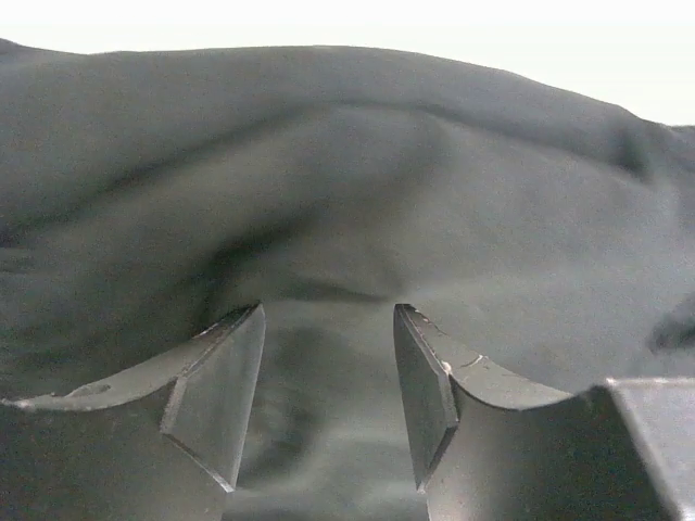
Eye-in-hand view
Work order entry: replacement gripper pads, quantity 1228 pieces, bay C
1. Which is closer to the camera if you compare the cloth seen at (x=348, y=163) and pixel (x=543, y=218)? Answer in JSON.
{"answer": "cloth seen at (x=348, y=163)"}
2. what is distance of pixel (x=226, y=15) to the camera
In cm, please. A rough figure will do. Answer in JSON.
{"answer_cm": 12}
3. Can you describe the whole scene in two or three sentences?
Two dark gripper jaws reach in from the bottom of the view, with a gap between them. Behind them, a dark grey, softly wrinkled fabric-like material fills most of the picture. A bright white area runs along the top.
4. Which is the far one, pixel (x=240, y=96) or pixel (x=592, y=135)? Answer in JSON.
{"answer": "pixel (x=592, y=135)"}
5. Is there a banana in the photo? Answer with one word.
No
6. Estimate the camera's range to pixel (x=373, y=292). In cm, please. A rough figure will do. Answer in JSON.
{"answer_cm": 16}
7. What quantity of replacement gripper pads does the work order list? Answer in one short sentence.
The work order lists 1228 pieces.
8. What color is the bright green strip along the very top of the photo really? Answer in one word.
White
